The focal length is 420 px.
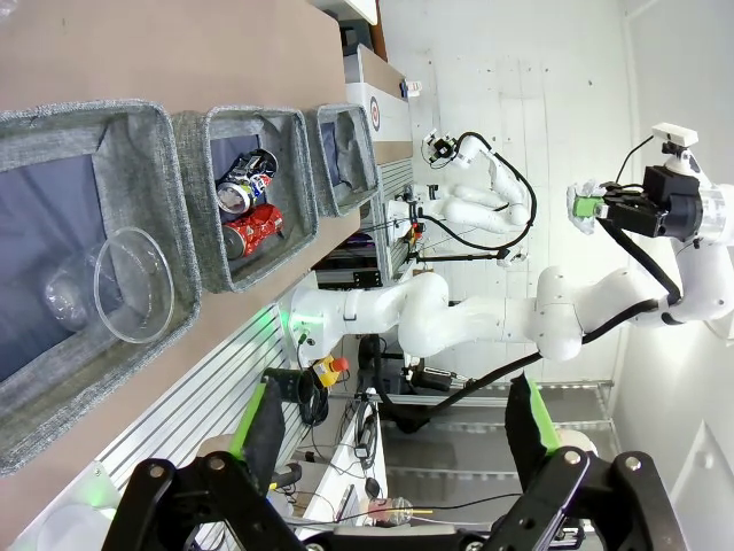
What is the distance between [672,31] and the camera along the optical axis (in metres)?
2.036

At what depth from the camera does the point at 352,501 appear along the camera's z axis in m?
1.141

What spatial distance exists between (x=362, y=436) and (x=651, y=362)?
2914mm

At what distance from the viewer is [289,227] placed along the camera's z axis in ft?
2.318

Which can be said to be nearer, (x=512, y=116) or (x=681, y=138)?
(x=681, y=138)

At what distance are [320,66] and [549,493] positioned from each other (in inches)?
39.22

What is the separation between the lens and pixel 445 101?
355.6 centimetres

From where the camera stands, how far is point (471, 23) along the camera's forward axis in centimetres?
323.7

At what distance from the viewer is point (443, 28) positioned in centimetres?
331.4

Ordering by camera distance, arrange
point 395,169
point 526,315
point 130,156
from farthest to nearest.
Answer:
point 395,169
point 526,315
point 130,156

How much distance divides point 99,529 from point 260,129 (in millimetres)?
641

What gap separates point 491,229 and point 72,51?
1953 mm

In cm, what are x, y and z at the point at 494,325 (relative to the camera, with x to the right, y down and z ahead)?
(28.3, 9.6, 90.6)

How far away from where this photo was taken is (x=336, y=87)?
39.26 inches

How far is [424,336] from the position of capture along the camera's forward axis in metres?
0.912

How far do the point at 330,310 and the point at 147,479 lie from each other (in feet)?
3.081

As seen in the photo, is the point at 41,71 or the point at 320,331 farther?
the point at 320,331

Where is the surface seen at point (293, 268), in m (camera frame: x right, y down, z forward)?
(-0.145, -0.028, 0.783)

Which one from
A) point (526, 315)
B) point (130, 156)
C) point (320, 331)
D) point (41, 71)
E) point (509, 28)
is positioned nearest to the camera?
point (41, 71)

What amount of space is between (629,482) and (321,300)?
3.239 feet

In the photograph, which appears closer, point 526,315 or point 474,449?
point 526,315

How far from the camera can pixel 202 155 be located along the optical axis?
1.322 ft

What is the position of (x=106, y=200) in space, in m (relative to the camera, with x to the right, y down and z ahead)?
(-0.264, -0.083, 0.354)
